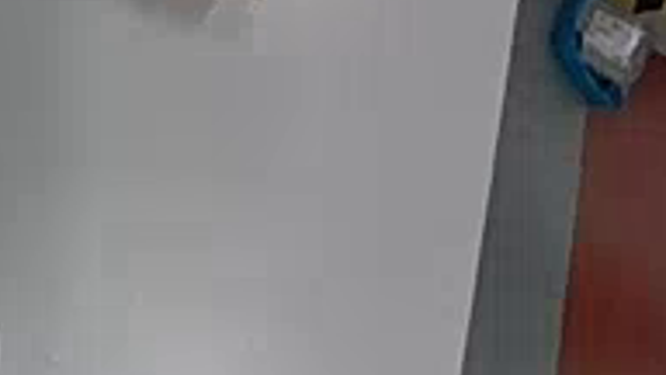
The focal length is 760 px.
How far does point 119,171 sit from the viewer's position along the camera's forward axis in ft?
1.00

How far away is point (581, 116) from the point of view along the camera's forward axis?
219.1cm

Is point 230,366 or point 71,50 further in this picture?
point 230,366

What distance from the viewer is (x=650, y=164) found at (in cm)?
248.9

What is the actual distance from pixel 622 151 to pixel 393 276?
212.0 centimetres

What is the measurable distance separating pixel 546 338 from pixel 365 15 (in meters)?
1.81

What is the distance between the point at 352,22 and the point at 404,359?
0.614 feet

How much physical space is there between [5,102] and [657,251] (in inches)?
100.39

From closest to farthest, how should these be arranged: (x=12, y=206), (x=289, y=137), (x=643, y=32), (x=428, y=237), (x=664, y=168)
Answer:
(x=12, y=206) < (x=289, y=137) < (x=428, y=237) < (x=643, y=32) < (x=664, y=168)

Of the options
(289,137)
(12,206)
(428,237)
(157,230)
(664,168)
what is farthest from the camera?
(664,168)

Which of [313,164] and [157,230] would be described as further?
[313,164]

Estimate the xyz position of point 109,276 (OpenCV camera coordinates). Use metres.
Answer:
(-0.091, 0.036, 0.304)

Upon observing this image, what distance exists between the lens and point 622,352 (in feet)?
7.72

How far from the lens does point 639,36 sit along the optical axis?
6.791ft

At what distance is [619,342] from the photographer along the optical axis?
2.33 metres

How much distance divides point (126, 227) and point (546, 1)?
1946mm

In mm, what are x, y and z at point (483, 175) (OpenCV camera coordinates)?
(93, -8, 474)

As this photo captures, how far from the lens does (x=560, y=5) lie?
210.5 cm

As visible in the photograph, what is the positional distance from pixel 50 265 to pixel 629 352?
2.37 meters

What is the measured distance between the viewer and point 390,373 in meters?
0.42

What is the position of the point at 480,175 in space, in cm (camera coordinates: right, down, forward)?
(9.0, -0.8, 47.2)

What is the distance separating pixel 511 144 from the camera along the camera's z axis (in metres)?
1.95

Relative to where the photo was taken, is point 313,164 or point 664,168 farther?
point 664,168
